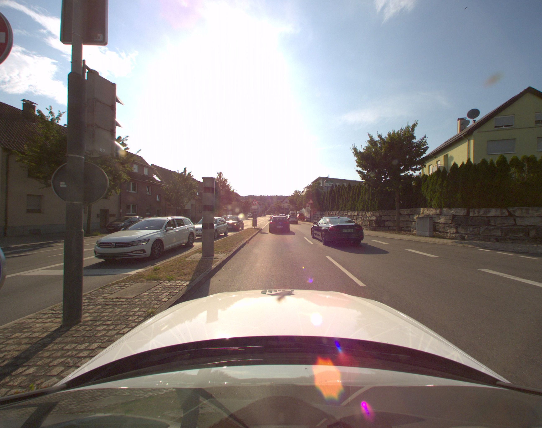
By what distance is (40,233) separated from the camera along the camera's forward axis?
15.9m

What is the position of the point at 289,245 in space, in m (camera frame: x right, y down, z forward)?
(0.74, 1.58, 10.00)

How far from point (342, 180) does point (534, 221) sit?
4828 centimetres

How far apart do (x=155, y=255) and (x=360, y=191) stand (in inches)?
776

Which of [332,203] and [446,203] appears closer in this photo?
[446,203]

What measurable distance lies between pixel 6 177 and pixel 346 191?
29.1 m

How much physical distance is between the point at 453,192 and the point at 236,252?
1300cm

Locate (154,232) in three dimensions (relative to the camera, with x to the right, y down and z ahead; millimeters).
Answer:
(-4313, 703, 7296)

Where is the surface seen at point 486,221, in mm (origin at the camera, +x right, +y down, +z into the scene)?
(10562, 436, 10117)

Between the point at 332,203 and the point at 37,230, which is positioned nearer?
the point at 37,230

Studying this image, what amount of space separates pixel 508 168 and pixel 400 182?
479cm

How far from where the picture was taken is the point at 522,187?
9624mm

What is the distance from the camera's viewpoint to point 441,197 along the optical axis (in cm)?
1262

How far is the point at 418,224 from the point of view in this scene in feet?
41.3

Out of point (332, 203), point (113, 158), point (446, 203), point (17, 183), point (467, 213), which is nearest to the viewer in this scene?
point (113, 158)

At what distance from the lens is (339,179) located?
184ft

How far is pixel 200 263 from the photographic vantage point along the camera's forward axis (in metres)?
5.83

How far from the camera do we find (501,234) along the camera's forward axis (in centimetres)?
966

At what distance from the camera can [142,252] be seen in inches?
260

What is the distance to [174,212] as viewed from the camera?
34.8m

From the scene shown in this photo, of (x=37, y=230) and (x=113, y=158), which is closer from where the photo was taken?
(x=113, y=158)

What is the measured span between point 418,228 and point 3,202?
2752cm

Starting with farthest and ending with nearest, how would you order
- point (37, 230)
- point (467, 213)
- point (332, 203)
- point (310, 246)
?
point (332, 203) → point (37, 230) → point (467, 213) → point (310, 246)
